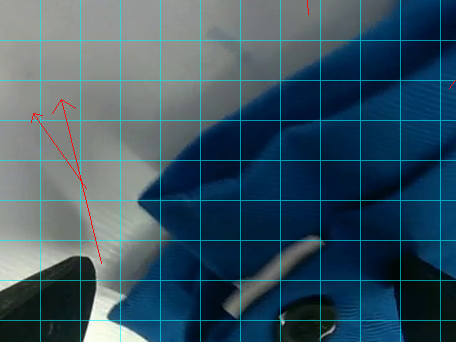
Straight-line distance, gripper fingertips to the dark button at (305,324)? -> About 0.025 meters
